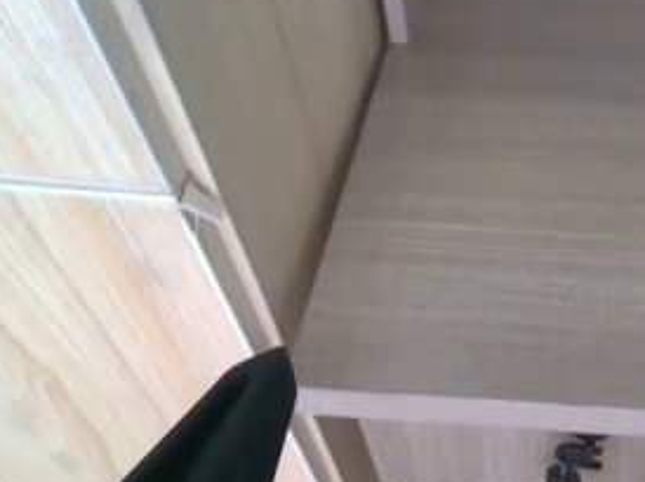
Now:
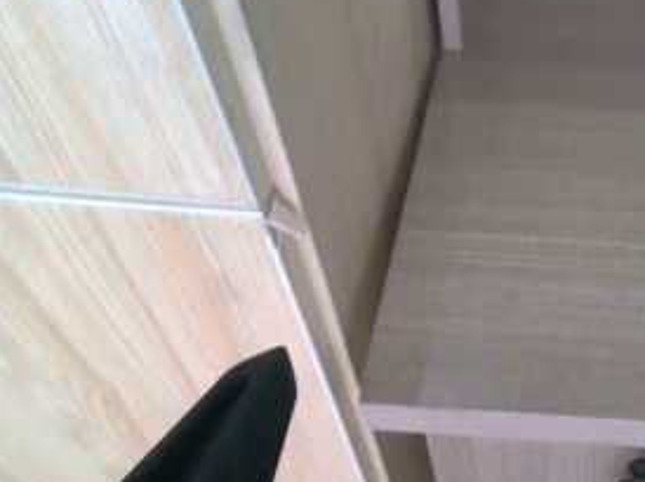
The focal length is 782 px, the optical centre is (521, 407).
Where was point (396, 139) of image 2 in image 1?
[336, 130]
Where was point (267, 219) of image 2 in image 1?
[181, 203]
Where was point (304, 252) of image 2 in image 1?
[225, 237]
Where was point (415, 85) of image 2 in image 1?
[358, 77]
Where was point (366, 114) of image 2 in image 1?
[297, 103]
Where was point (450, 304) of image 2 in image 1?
[381, 291]
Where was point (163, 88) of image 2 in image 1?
[65, 72]
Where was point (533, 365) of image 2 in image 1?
[458, 350]
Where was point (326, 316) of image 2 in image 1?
[254, 300]
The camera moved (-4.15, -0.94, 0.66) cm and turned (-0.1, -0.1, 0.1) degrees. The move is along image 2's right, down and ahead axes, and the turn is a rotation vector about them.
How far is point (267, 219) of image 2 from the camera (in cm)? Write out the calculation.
Match in image 1: (181, 203)
Lens distortion: small
Without the rotation = (181, 203) rotated by (0.1, 0.1, -0.1) degrees = (182, 202)
Parallax in x = 182 - 267 = -85 px
Pixels from centre = 182 - 521 = -339 px
Depth = (focal length * move right - pixels from centre * move ahead) / parallax = (782 * (-4.15) - (-339) * 0.66) / (-85) = (-3245.3 - (-223.74)) / (-85) = -3021.56 / (-85) = 35.5 cm
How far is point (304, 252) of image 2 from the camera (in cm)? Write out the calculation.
Match in image 1: (225, 237)
Lens distortion: small
Without the rotation = (225, 237) rotated by (0.1, 0.1, -0.1) degrees = (226, 236)
Parallax in x = 226 - 304 = -78 px
Pixels from centre = 226 - 521 = -295 px
Depth = (focal length * move right - pixels from centre * move ahead) / parallax = (782 * (-4.15) - (-295) * 0.66) / (-78) = (-3245.3 - (-194.7)) / (-78) = -3050.6 / (-78) = 39.1 cm
